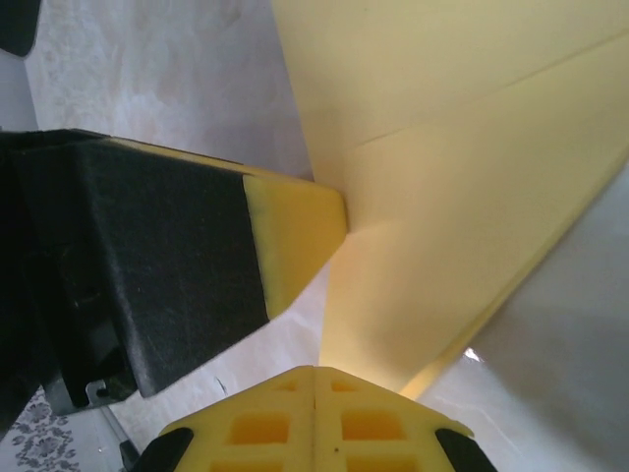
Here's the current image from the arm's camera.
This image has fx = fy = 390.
<question>How far is point (421, 355) located from point (499, 260)? Measure in mm.</question>
<answer>36</answer>
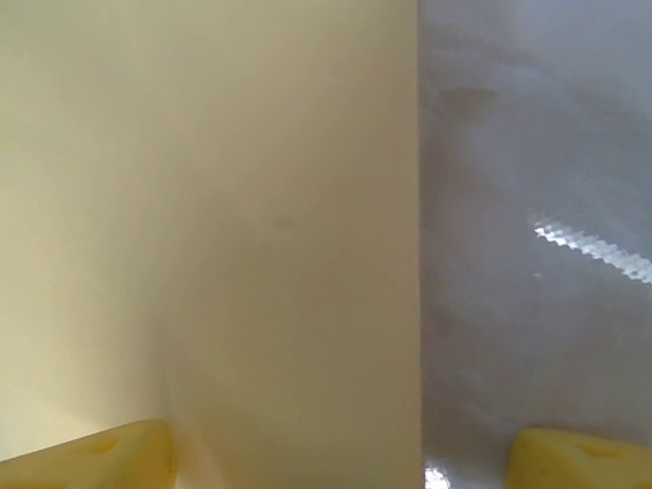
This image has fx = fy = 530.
<question>How far is point (180, 93) located from point (95, 364)? Measure in mm.</question>
<answer>49</answer>
